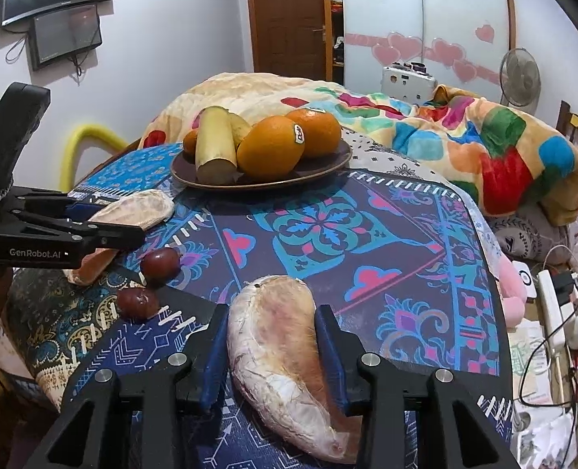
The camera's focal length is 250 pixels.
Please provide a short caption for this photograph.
A robotic gripper is positioned over a patterned tablecloth set with fruit.
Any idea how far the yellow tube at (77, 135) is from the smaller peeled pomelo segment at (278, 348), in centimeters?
about 136.6 centimetres
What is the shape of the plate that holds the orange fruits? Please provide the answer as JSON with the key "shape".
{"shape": "round"}
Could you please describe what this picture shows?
The picture shows a black gripper at a peeled, segment-shaped item on a table with a blue patterned cloth, with small dark red fruits, a plate of fruit and a colourful fabric nearby.
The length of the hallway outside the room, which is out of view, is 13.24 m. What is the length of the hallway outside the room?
The hallway outside the room is 13.24 m long.
